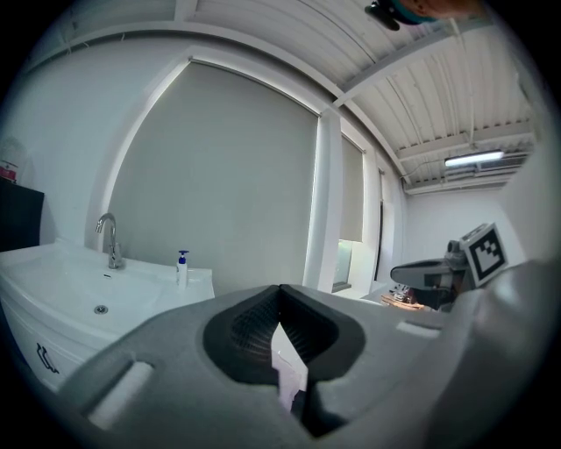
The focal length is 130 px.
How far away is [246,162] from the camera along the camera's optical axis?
0.918 m

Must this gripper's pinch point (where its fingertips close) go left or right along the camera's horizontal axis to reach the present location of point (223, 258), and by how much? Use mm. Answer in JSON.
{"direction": "left", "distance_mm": 376}

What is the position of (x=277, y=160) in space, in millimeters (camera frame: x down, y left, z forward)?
(-507, 21, 1051)

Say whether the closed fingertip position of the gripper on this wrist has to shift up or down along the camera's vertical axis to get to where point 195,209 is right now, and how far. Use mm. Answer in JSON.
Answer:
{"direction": "up", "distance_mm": 129}

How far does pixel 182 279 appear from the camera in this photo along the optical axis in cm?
46.7

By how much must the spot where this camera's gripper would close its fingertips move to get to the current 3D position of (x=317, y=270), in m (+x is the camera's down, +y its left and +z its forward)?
(0.367, -0.315, 0.957)

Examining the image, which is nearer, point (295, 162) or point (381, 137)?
point (295, 162)

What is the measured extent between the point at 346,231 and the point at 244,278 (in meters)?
1.253

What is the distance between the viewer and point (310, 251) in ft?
3.831

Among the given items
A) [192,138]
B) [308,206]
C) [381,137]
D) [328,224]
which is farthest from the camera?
[381,137]

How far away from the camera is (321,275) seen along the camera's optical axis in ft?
3.420

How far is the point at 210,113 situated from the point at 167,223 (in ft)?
2.806

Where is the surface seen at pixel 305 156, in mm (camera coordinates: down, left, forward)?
(-639, -251, 1214)

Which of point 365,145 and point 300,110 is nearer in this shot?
point 300,110

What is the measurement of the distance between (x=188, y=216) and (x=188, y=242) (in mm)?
161

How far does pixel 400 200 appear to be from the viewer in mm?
2306

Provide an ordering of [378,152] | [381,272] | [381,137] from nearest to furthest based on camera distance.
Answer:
[381,137] → [378,152] → [381,272]

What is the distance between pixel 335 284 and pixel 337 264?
11.52 inches

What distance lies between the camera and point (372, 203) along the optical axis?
1.651 meters

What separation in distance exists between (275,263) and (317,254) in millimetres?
374

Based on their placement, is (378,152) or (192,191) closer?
(192,191)

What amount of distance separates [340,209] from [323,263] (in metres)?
0.532

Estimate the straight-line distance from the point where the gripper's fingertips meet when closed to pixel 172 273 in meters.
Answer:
0.707

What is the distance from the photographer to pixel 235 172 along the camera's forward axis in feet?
2.866

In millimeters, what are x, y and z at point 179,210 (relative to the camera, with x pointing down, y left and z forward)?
(-69, 611, 690)

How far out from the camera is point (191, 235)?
0.722 metres

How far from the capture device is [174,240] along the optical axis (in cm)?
66.9
